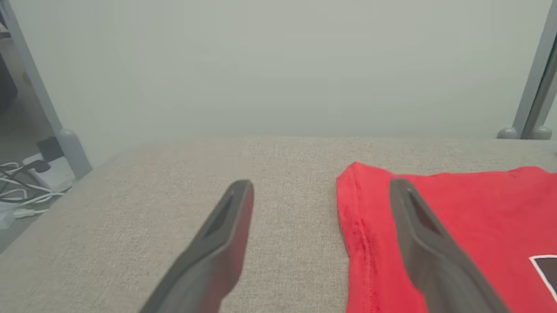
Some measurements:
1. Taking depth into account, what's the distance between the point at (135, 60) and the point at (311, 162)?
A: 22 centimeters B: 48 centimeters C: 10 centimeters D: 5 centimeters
B
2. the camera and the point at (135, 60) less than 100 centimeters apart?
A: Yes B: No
A
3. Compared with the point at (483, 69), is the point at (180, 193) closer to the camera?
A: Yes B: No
A
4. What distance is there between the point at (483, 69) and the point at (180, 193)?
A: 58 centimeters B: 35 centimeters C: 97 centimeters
A
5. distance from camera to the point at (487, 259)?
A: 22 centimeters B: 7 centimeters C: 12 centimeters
A
